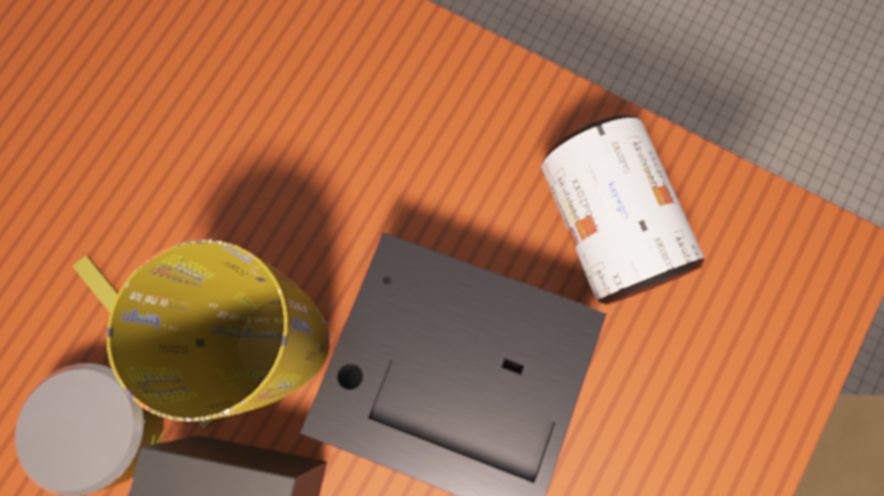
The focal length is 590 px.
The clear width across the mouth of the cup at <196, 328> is 8.9 centimetres.
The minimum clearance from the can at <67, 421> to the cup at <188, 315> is 5.4 centimetres.
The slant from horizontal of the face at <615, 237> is 31 deg.
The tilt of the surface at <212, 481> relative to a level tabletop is 0 deg.
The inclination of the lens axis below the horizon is 77 deg.
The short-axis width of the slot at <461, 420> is 3.8 centimetres.
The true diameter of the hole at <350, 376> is 1.6 centimetres.
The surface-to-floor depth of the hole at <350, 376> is 2.7 centimetres.
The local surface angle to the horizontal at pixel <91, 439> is 0 deg.
